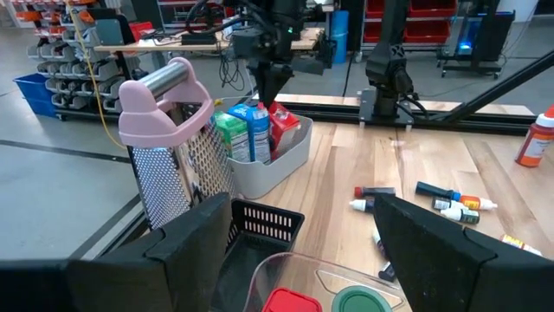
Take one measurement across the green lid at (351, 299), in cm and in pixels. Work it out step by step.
True size ≈ 3.9 cm
Endpoints: (334, 299), (383, 299)
Size in pixels = 383 − 334 = 49 px
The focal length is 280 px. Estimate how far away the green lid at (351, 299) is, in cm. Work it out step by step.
Depth = focal length × true size ÷ size in pixels = 280 × 3.9 ÷ 49 = 22.3 cm
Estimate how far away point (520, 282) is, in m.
0.049
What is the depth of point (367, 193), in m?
0.470
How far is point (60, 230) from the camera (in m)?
1.639
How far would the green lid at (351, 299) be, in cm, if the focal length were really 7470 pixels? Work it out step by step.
Depth = focal length × true size ÷ size in pixels = 7470 × 3.9 ÷ 49 = 594.6 cm
